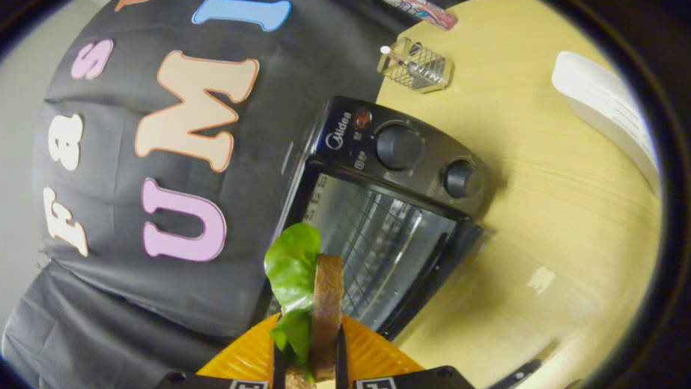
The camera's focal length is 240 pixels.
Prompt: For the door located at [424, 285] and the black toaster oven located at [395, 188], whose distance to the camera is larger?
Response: The door.

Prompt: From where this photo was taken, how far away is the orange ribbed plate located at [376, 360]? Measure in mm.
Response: About 79 mm.

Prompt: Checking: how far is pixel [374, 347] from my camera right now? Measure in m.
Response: About 0.090 m.

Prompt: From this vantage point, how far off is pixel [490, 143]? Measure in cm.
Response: About 25.9 cm.

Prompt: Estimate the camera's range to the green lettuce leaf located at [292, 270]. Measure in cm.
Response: About 13.1 cm.

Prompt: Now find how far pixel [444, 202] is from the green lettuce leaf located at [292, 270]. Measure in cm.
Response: About 13.4 cm.

